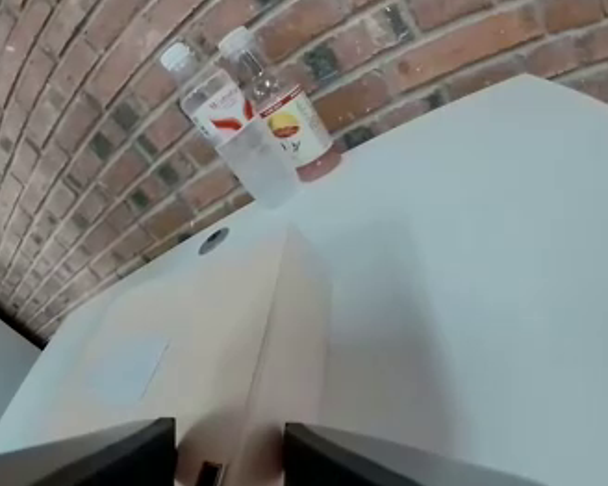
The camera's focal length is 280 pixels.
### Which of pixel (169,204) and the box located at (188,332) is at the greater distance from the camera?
Pixel (169,204)

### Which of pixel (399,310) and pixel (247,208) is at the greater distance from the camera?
Pixel (247,208)

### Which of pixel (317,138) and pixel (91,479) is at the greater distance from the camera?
Pixel (317,138)

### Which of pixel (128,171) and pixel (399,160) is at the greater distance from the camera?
Pixel (128,171)

